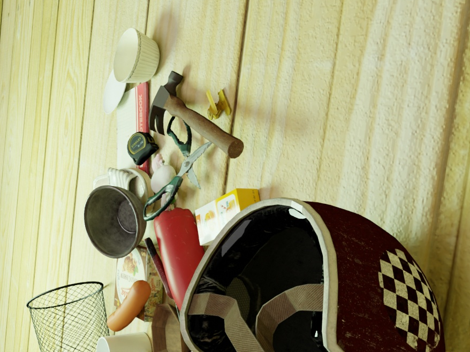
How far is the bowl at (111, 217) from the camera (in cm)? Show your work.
Opposite edges: (114, 186), (114, 258)
True span across the view: about 14.4 cm
Span in pixels = 258 - 186 = 72 px
Focal length: about 490 px
Distance = focal length * true span / span in pixels = 490 * 14.4 / 72 = 98.0 cm
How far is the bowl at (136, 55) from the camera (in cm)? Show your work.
Opposite edges: (132, 27), (132, 83)
True span across the view: about 11.7 cm
Span in pixels = 83 - 27 = 56 px
Distance = focal length * true span / span in pixels = 490 * 11.7 / 56 = 102.4 cm
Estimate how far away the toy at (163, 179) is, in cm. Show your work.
Opposite edges: (161, 154), (159, 205)
True span across the view: about 9.9 cm
Span in pixels = sqrt((161 - 159)^2 + (205 - 154)^2) = 51 px
Distance = focal length * true span / span in pixels = 490 * 9.9 / 51 = 95.1 cm
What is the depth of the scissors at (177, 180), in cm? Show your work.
Opposite edges: (174, 117), (144, 220)
True span across the view: about 19.4 cm
Span in pixels = sqrt((174 - 144)^2 + (220 - 117)^2) = 107 px
Distance = focal length * true span / span in pixels = 490 * 19.4 / 107 = 88.8 cm
